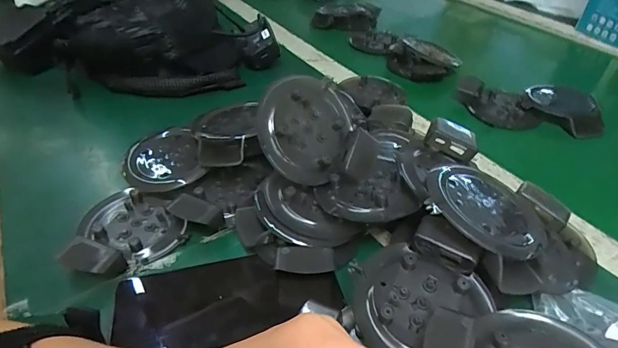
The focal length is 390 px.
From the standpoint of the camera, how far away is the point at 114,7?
562 millimetres

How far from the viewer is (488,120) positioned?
18.70 inches

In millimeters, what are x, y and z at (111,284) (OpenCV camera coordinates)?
(-149, 83, 290)

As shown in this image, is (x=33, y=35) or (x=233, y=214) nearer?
(x=233, y=214)

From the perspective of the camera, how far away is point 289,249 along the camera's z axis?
281mm

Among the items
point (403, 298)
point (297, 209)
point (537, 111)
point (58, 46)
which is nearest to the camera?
point (403, 298)

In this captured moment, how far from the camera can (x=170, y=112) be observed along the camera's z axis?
0.515m

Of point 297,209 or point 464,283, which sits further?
point 297,209

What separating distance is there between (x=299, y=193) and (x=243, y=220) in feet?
0.172

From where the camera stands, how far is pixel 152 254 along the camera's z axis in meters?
0.305

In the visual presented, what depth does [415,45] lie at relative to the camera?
54.7 cm

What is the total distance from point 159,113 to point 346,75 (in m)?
0.258

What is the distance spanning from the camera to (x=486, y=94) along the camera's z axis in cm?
50.0

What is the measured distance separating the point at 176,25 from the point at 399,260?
0.416 m

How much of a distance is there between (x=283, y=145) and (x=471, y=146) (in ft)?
0.525

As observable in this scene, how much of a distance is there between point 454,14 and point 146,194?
0.774 meters

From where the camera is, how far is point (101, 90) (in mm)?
511

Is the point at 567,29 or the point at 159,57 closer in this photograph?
the point at 159,57

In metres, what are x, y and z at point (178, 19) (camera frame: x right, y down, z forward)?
(-0.169, -0.200, 0.500)

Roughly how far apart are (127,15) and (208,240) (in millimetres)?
372

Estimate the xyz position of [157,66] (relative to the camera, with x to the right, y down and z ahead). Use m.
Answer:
(-0.197, -0.139, 0.500)

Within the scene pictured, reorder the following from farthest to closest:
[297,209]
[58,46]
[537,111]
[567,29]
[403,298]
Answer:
1. [567,29]
2. [58,46]
3. [537,111]
4. [297,209]
5. [403,298]

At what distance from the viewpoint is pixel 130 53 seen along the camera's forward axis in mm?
494
